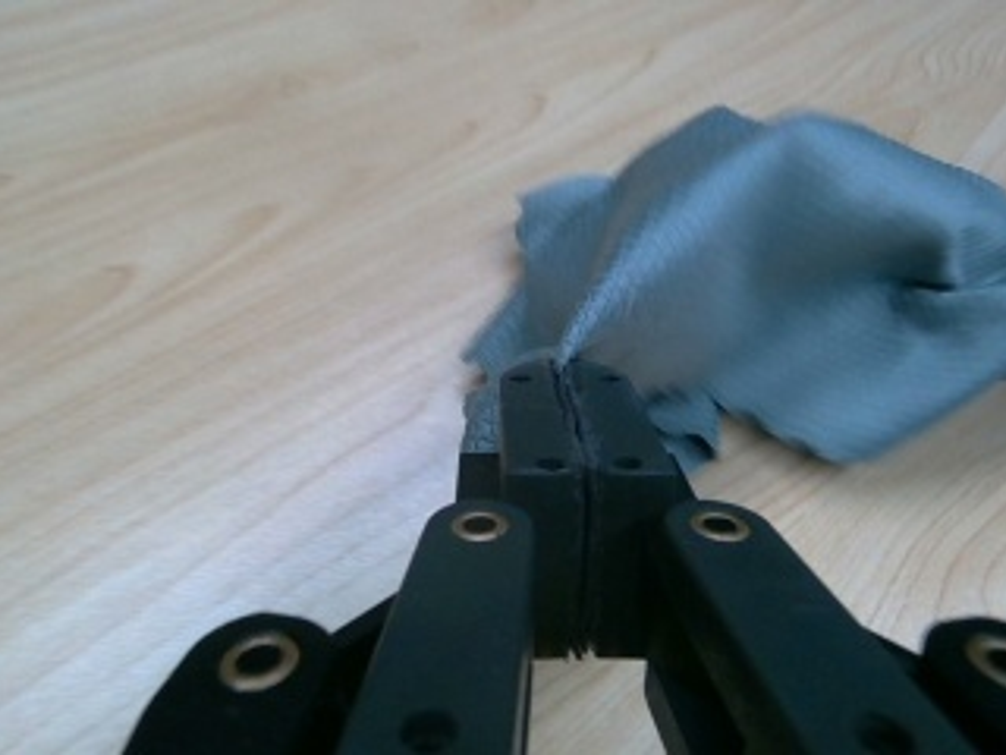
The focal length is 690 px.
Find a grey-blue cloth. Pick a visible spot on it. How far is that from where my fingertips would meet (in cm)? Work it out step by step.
Where the fingertips would meet: pixel (548, 423), depth ≈ 11.4 cm
Grey-blue cloth: pixel (812, 281), depth ≈ 16.8 cm
Forward = object depth - fingertip depth = 16.8 - 11.4 = 5.4 cm
Right of the fingertips ≈ 7.0 cm
Down from the fingertips ≈ -3.1 cm
Straight-line distance = sqrt(forward^2 + right^2 + down^2) = sqrt(5.4^2 + 7.0^2 + (-3.1)^2) = 9.4 cm
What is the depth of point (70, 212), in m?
0.22
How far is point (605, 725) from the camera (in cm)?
14.8
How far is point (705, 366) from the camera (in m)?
0.18
